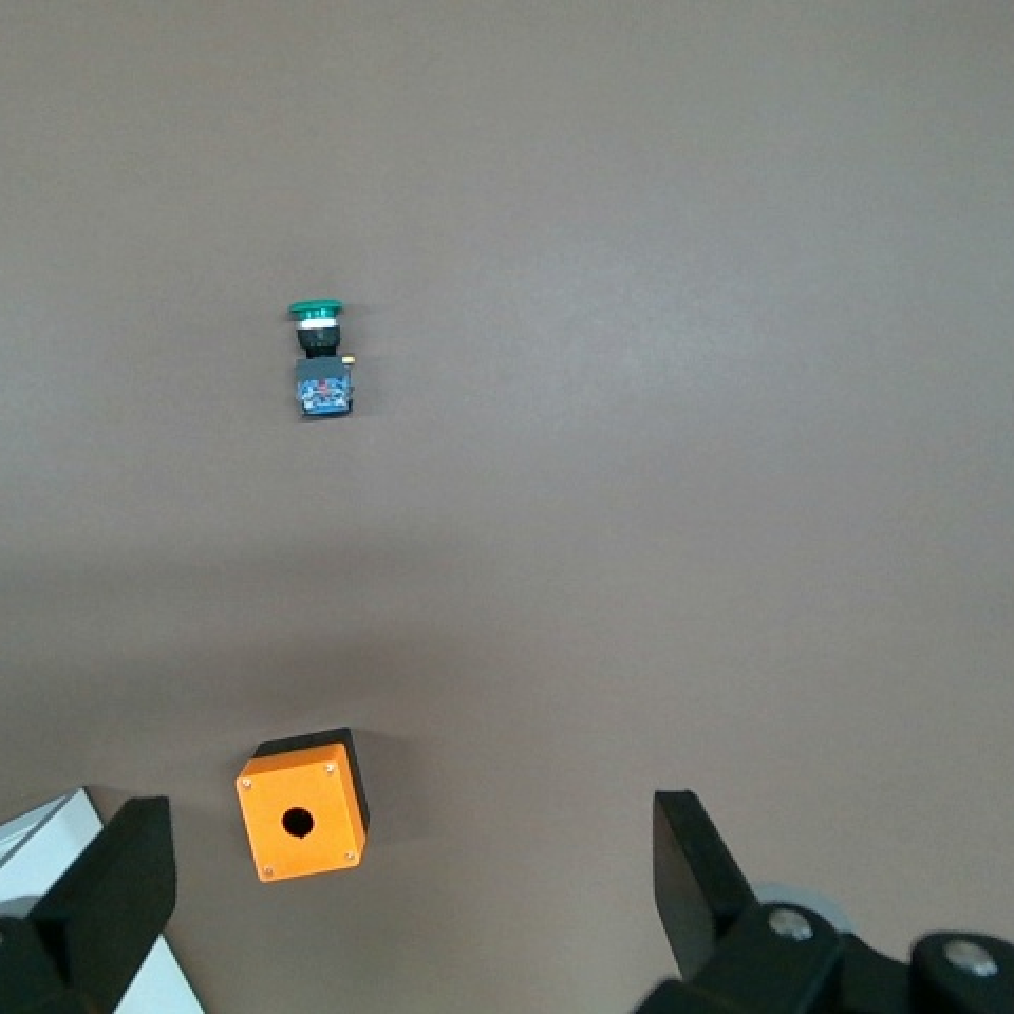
[request] width of the orange box?
A) 57 mm
B) 82 mm
[reply] B)
[request] what is distance of the orange box to the camera
A) 558 mm
B) 152 mm
C) 292 mm
[reply] A)
